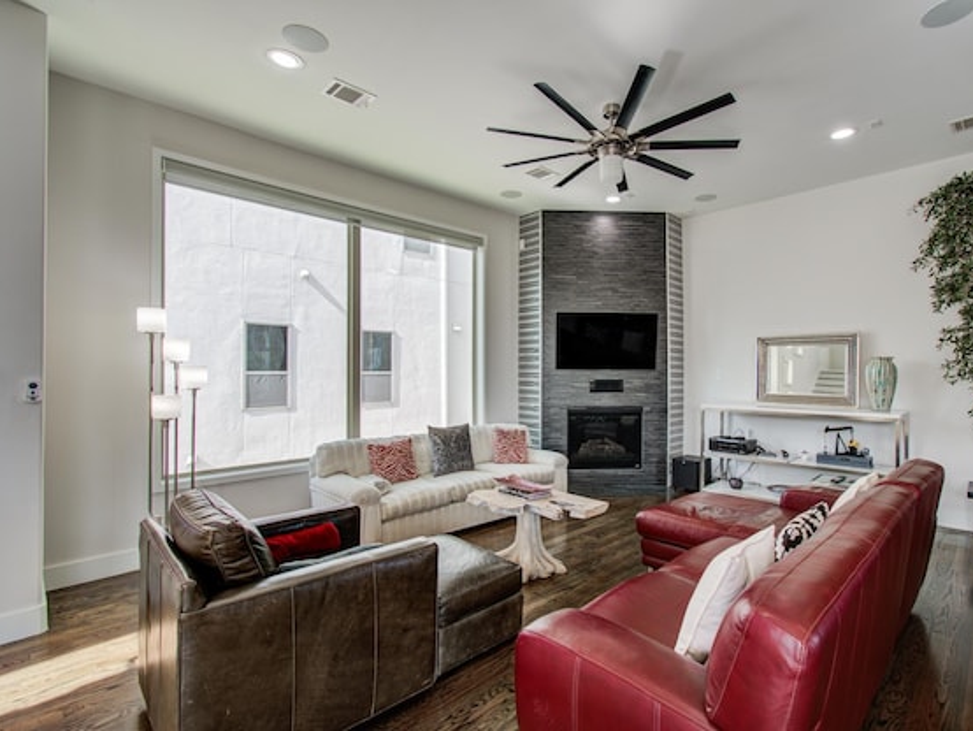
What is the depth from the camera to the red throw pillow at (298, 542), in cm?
231.1
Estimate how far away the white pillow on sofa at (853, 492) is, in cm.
230.3
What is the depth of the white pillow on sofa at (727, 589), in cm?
141.1
